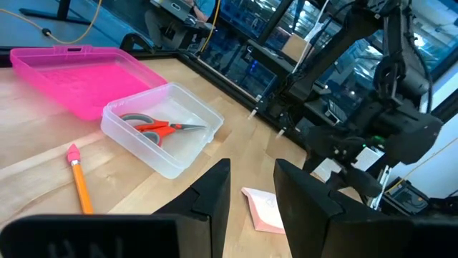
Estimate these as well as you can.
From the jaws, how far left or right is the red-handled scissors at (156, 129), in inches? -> 5.2 in left.
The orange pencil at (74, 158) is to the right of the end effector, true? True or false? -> False.
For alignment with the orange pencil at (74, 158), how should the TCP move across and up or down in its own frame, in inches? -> 7.4 in left / 2.4 in down.
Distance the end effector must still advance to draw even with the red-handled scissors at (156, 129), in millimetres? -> About 254 mm.
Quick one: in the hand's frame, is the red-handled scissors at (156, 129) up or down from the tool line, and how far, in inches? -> 2.7 in down.
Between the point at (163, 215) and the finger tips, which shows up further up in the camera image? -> The finger tips.
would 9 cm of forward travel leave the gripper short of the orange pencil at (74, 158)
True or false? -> True.
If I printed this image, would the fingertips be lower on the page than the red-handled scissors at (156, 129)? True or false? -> True.
